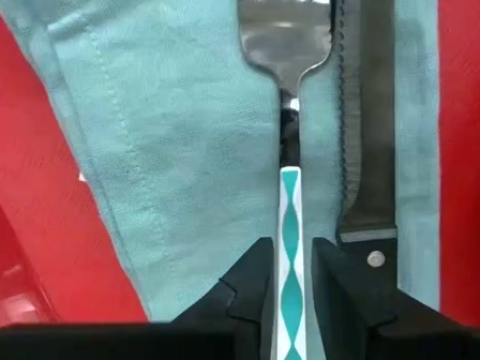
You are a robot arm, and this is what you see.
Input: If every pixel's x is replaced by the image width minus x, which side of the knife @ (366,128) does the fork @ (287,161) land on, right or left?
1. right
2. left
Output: 1
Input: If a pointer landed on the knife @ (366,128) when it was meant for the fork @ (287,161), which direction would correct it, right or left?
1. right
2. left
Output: 2
